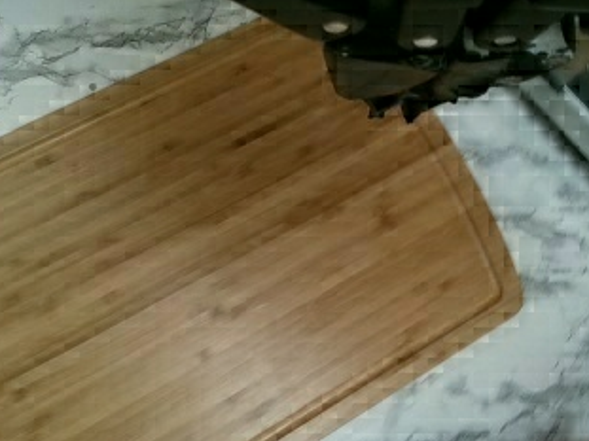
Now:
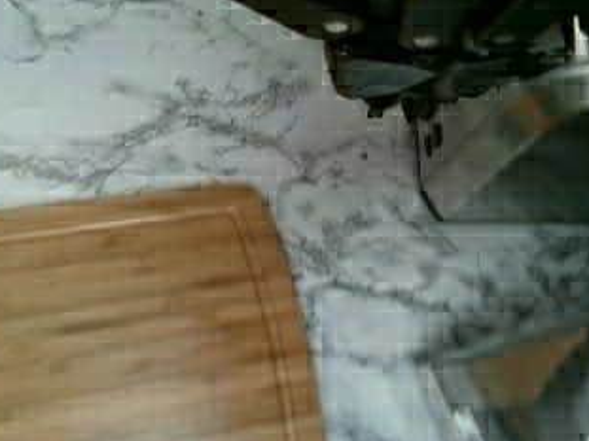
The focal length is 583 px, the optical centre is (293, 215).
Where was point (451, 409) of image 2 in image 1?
[560, 92]
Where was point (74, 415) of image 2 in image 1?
[274, 200]
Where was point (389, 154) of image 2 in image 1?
out of view
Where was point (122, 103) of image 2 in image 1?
out of view
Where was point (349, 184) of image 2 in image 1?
out of view
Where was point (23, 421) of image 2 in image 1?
[239, 216]
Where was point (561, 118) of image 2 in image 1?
out of view
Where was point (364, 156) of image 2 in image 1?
out of view
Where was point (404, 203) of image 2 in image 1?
out of view
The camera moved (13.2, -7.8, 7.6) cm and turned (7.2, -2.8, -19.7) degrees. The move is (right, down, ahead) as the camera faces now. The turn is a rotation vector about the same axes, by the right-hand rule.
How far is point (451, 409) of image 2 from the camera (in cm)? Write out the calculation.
In image 1: (560, 92)
Lens distortion: small
Without the rotation = (560, 92) rotated by (-7.2, 2.8, 19.7) degrees = (606, 266)
Disparity in x = 606 − 451 = 155 px
Pixels from centre = 606 − 293 = 313 px
Depth = (focal length × move right − pixels from centre × move ahead) / disparity = (583 × 13.2 − 313 × 7.6) / 155 = (7695.6 − 2378.8) / 155 = 5316.8 / 155 = 34.3 cm
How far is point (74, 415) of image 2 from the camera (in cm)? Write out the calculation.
In image 1: (274, 200)
Lens distortion: small
Without the rotation = (274, 200) rotated by (-7.2, 2.8, 19.7) degrees = (296, 271)
Disparity in x = 296 − 74 = 222 px
Pixels from centre = 296 − 293 = 3 px
Depth = (focal length × move right − pixels from centre × move ahead) / disparity = (583 × 13.2 − 3 × 7.6) / 222 = (7695.6 − 22.8) / 222 = 7672.8 / 222 = 34.6 cm
